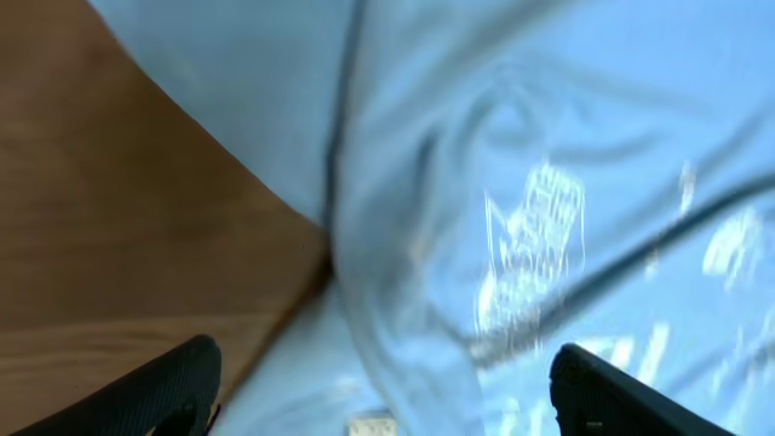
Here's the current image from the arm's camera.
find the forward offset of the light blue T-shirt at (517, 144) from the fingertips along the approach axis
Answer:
Close to 10.9 centimetres.
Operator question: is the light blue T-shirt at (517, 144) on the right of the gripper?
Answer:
Yes
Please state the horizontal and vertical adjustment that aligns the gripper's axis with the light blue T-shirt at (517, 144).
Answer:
Move 6.0 centimetres right and 2.3 centimetres up.
